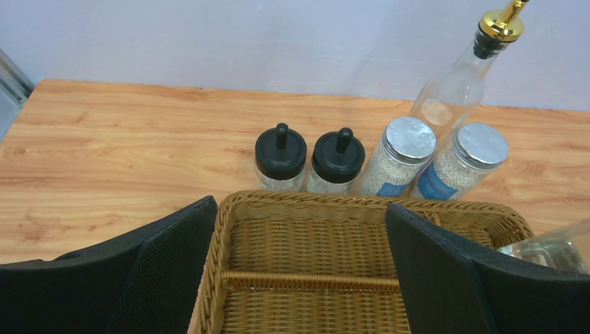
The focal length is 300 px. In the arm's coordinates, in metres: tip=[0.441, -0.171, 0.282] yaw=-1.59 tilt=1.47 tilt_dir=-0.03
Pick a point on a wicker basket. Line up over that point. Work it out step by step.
Wicker basket: at (300, 275)
Where the gripper would land: (283, 304)
Error right in the image ≈ 0.016 m
Error up in the image ≈ 0.020 m
Image right, in the arm's axes = (cos(yaw), sin(yaw)) = (cos(-1.59), sin(-1.59)) = (-0.019, -1.000)
Image up, in the arm's axes = (-sin(yaw), cos(yaw)) = (1.000, -0.019)
Move = error right * image right + error up * image up = 0.016 * (-0.019, -1.000) + 0.020 * (1.000, -0.019) = (0.020, -0.016) m
Goal = tip + move = (0.441, -0.171) + (0.020, -0.016) = (0.461, -0.187) m
Distance to move = sqrt(0.020^2 + (-0.016)^2) = 0.026 m
Lined up already (within 0.02 m)? 0.026 >= 0.02, so no
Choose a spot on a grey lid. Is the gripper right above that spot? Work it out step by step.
Grey lid: at (410, 137)
Where the gripper would land: (283, 304)
Error right in the image ≈ 0.127 m
Error up in the image ≈ 0.146 m
Image right, in the arm's axes = (cos(yaw), sin(yaw)) = (cos(-1.59), sin(-1.59)) = (-0.019, -1.000)
Image up, in the arm's axes = (-sin(yaw), cos(yaw)) = (1.000, -0.019)
Move = error right * image right + error up * image up = 0.127 * (-0.019, -1.000) + 0.146 * (1.000, -0.019) = (0.144, -0.130) m
Goal = tip + move = (0.441, -0.171) + (0.144, -0.130) = (0.585, -0.301) m
Distance to move = sqrt(0.144^2 + (-0.130)^2) = 0.194 m
Lined up (within 0.02 m)? 0.194 >= 0.02, so no
